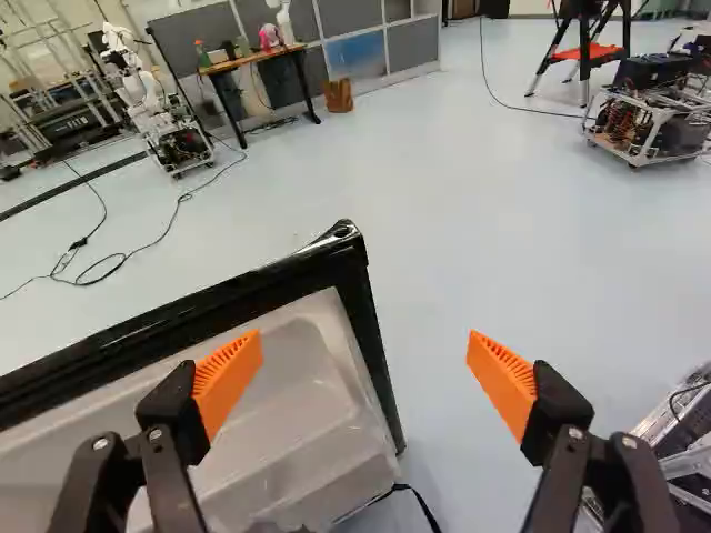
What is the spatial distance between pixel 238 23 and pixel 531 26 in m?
5.75

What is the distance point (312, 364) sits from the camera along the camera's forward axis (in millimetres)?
280

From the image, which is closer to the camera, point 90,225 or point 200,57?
point 90,225

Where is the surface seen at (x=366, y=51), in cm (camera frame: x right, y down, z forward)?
(-0.8, -282.4, 327.9)

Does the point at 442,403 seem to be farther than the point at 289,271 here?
Yes

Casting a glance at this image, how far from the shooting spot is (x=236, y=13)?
8.482 feet

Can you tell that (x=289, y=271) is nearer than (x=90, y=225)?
Yes

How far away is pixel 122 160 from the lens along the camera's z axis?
330.5cm

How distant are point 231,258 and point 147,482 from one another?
1.68 meters

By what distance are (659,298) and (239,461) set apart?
1483mm

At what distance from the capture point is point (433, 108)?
9.220ft

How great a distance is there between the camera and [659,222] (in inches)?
50.65

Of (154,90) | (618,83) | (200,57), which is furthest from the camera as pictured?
(200,57)

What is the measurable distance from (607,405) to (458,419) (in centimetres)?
45.6

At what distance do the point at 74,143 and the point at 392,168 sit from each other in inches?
213.01

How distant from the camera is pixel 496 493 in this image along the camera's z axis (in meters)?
0.69

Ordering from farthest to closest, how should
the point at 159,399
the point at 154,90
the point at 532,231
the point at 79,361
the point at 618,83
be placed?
1. the point at 154,90
2. the point at 618,83
3. the point at 532,231
4. the point at 79,361
5. the point at 159,399

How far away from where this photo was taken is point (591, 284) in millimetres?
1096

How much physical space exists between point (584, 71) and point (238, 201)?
123.04 inches

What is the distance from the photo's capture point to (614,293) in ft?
3.45

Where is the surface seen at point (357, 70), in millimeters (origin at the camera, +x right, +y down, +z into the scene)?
(-121, -2641, 3355)

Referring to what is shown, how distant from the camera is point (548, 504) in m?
0.08

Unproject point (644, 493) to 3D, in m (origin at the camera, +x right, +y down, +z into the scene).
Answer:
(0.090, 0.070, 0.081)
